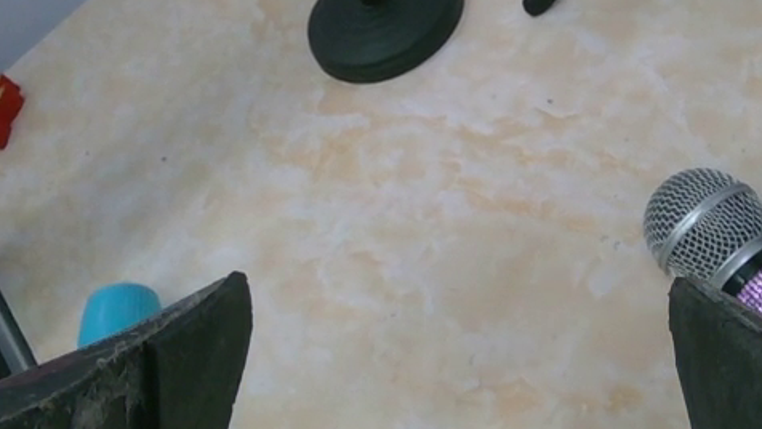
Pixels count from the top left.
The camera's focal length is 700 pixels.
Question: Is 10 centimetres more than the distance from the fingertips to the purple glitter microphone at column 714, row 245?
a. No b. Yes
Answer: a

